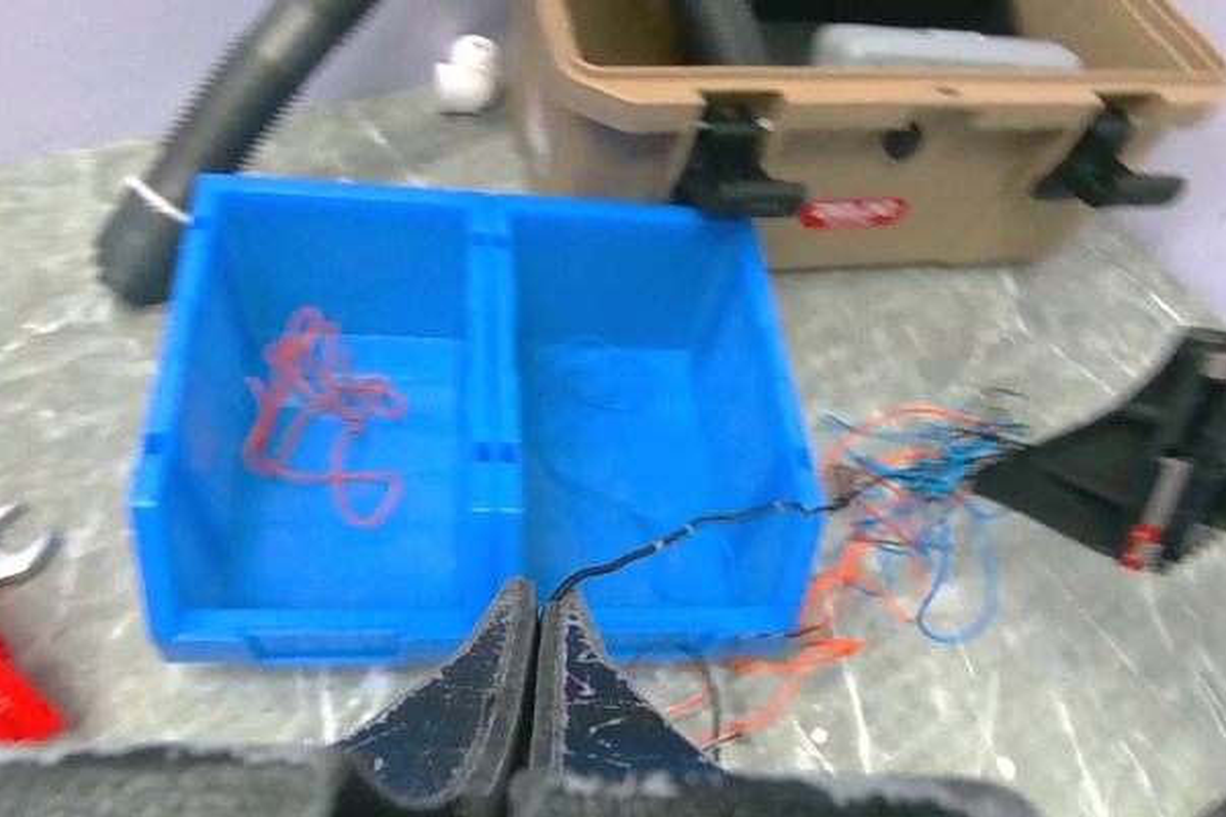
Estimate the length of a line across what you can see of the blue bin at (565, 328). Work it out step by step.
Physical size ≈ 30.1 cm
Opposite edges: (148, 417), (803, 433)
Size in the image = √((803 - 148)² + (433 - 417)²) = 655 px
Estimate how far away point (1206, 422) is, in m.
0.348
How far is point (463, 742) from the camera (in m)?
0.081
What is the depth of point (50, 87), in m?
0.575
